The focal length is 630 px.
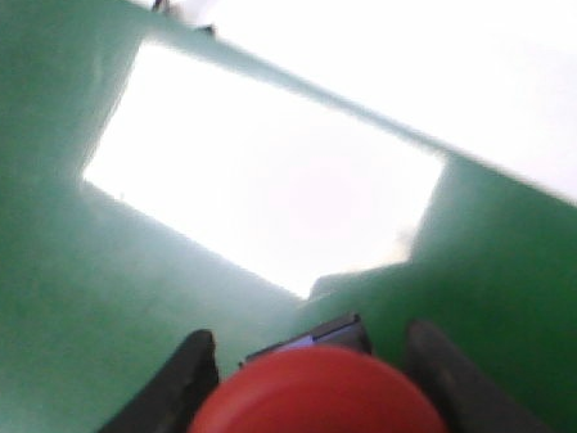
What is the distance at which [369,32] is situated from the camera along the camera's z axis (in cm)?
28.4

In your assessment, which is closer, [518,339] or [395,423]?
[395,423]

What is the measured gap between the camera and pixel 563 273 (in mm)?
191

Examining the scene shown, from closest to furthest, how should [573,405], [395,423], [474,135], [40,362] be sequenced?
1. [395,423]
2. [573,405]
3. [40,362]
4. [474,135]

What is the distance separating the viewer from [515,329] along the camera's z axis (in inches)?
7.55

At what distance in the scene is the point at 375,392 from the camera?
8.4 cm

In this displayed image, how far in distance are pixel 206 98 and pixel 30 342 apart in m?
0.098

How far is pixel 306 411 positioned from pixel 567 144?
225mm

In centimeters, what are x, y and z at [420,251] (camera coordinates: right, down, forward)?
(4.2, 1.1, 19.8)

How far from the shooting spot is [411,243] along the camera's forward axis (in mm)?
198

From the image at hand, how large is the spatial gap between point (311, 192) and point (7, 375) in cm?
11.5

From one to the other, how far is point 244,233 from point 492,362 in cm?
8.7

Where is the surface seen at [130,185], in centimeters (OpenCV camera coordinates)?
(-5.2, -1.0, 21.2)

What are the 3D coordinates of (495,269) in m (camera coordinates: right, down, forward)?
(0.064, 0.016, 0.194)

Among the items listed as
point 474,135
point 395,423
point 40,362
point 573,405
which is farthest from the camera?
point 474,135

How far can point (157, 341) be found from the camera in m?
0.205

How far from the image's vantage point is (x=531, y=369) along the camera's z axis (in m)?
0.190

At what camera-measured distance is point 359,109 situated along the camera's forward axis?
20.4cm

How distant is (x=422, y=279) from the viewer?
7.75 inches

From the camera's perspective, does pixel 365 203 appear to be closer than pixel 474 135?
Yes

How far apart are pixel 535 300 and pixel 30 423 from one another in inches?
6.44

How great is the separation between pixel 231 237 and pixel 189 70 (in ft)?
0.191
